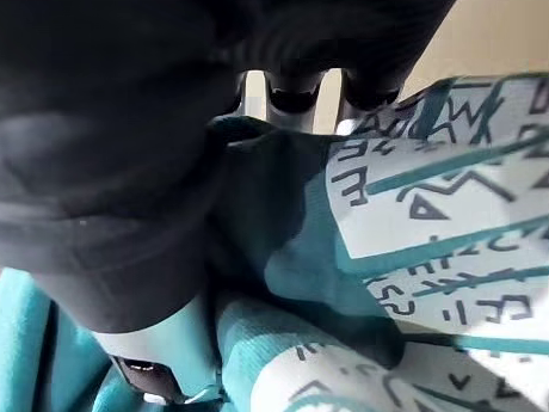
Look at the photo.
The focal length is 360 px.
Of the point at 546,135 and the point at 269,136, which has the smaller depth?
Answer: point at 546,135
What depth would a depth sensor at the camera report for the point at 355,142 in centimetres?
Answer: 7.5
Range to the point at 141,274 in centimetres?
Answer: 6.3
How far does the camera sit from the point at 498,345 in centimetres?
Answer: 6.3
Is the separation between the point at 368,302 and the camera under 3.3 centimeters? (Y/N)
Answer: N
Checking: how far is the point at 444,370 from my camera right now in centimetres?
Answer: 6.8
